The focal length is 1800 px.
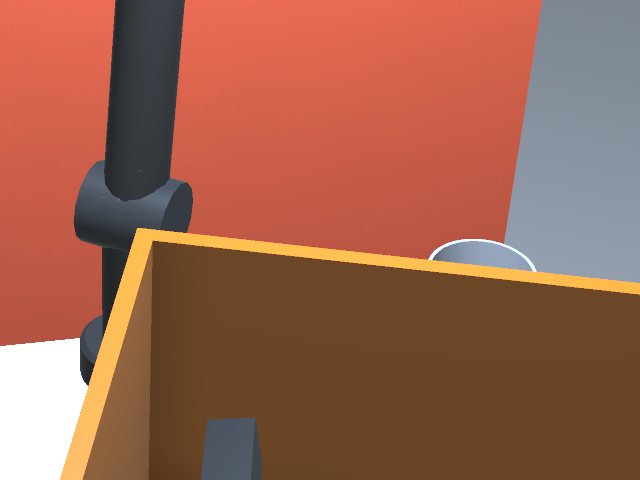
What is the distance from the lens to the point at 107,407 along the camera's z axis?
3.448 ft

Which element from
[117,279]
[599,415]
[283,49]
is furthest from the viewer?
[283,49]

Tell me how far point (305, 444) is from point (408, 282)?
16.1 centimetres

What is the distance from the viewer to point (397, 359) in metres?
1.209

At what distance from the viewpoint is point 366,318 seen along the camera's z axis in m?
1.192

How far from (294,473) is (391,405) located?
0.315 ft

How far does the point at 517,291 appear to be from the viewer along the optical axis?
3.830ft

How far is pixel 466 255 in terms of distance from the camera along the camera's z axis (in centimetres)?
143.3

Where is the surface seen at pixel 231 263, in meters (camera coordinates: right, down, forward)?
(-0.058, 0.015, 1.176)

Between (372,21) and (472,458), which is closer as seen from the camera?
(472,458)

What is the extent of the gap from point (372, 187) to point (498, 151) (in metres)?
0.128

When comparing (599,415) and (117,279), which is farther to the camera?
(117,279)

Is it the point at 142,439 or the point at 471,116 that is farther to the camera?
the point at 471,116

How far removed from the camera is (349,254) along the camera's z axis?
46.20 inches

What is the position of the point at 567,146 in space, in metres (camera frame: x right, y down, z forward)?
(0.436, -0.165, 3.175)

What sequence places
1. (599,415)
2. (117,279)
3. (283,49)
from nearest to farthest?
(599,415)
(117,279)
(283,49)

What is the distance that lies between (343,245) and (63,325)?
282 mm

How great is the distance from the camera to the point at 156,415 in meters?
1.258

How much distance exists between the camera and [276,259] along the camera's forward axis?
1.171 metres

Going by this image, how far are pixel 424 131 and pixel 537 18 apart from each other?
15.0 cm

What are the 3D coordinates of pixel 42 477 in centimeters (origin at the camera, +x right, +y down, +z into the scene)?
(-20.0, 17.1, 130.0)

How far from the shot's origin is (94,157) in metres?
1.630

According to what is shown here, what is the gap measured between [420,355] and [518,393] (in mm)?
73
